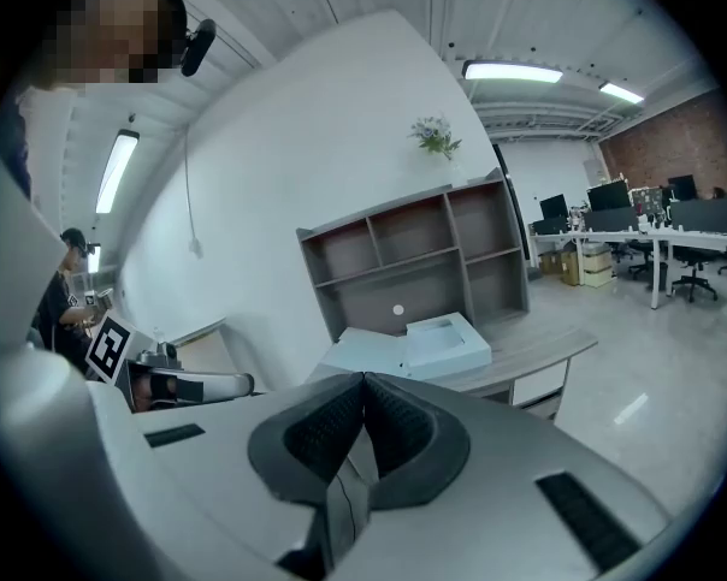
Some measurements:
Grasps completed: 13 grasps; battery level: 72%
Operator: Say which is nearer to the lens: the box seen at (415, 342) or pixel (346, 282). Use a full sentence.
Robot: Of the box seen at (415, 342) and pixel (346, 282), the camera is closer to the box seen at (415, 342).
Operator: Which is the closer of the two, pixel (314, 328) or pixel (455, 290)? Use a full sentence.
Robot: In the comparison between pixel (314, 328) and pixel (455, 290), the closer to the camera is pixel (455, 290).
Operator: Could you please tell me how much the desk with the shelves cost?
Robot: Sorry, the photo can't tell me that.
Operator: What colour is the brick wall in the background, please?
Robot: Reddish brown.
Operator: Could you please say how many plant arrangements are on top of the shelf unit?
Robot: There is one plant arrangement on top of the shelf unit.
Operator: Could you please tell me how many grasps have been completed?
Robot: 13 grasps.
